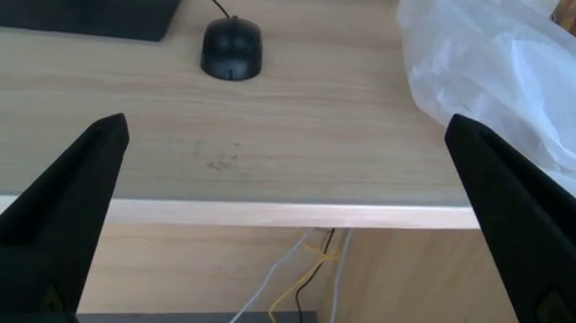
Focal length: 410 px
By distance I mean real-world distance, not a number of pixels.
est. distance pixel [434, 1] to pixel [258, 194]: 193 millimetres.
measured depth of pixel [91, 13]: 380 millimetres.
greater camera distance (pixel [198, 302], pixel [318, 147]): Pixel [198, 302].
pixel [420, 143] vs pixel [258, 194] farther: Pixel [420, 143].
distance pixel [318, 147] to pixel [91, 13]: 267 millimetres.
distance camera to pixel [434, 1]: 303 millimetres.
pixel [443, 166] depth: 286 millimetres.
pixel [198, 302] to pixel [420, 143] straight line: 922 millimetres.
